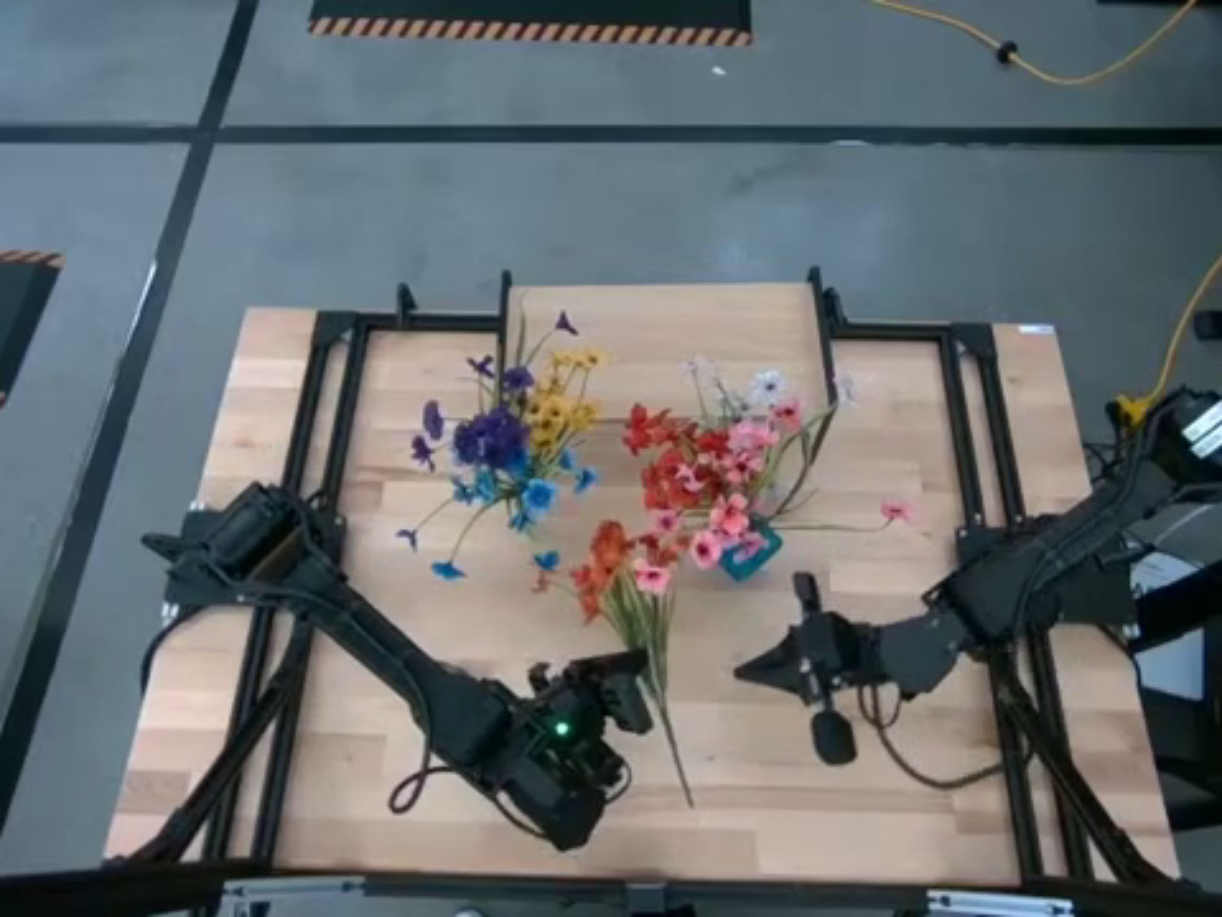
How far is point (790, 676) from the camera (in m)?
0.807
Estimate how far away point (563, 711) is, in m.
0.779
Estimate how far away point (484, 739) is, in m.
0.703
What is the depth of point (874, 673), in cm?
78.1
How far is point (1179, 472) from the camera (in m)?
0.727
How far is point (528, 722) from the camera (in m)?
0.722
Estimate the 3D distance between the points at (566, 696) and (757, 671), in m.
0.202
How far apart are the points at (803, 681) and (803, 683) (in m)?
0.003
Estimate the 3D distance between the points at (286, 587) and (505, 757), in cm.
23.8
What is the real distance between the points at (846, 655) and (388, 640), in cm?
41.0
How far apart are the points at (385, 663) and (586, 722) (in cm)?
21.8
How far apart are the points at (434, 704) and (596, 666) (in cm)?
18.5
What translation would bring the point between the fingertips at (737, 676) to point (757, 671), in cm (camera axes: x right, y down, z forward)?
2.1, -0.5, 0.0
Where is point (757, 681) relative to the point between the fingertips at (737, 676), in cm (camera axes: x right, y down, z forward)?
1.9, 0.1, -1.6
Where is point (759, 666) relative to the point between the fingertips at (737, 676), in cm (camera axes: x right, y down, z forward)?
2.2, -1.4, -1.2
